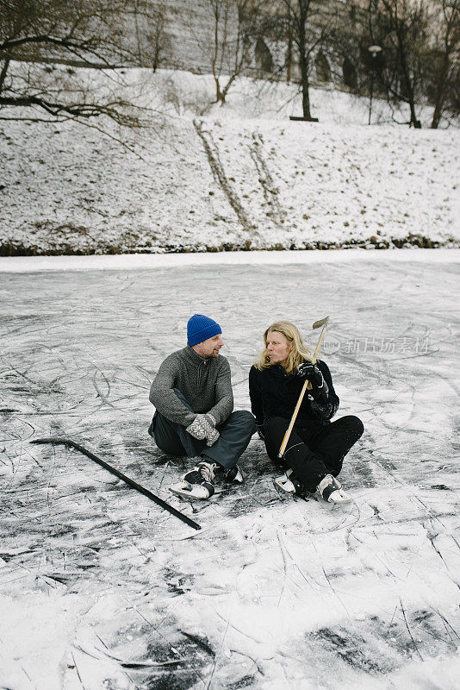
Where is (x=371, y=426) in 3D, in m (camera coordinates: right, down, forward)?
(1.05, 0.60, 3.90)

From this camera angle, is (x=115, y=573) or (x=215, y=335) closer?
(x=115, y=573)

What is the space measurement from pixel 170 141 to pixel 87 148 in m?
2.81

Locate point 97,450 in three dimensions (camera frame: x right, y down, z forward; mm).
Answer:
(-870, 694, 3479)

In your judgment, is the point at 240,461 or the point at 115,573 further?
the point at 240,461

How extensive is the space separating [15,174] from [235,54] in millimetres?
19151

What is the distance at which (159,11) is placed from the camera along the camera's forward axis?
17.4 meters

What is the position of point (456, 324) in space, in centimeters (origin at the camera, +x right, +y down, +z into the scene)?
(291, -26, 680)

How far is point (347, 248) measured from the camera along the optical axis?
612 inches

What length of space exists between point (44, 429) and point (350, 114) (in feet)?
105

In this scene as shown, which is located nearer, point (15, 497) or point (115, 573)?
point (115, 573)

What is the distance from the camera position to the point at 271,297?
8.30 meters

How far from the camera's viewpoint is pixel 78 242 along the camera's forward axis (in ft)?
45.3

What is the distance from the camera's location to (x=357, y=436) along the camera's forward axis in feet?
10.0

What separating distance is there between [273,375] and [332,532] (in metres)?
0.99

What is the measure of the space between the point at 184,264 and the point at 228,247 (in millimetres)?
3219

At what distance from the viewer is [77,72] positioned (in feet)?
69.4

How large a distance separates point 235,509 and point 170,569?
0.58 metres

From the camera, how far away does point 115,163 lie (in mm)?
16734

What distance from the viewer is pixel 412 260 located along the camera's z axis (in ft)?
42.3

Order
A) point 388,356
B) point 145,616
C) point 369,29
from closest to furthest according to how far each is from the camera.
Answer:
point 145,616, point 388,356, point 369,29

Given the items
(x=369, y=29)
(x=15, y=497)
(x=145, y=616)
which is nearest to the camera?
(x=145, y=616)

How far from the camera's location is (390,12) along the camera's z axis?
2584cm
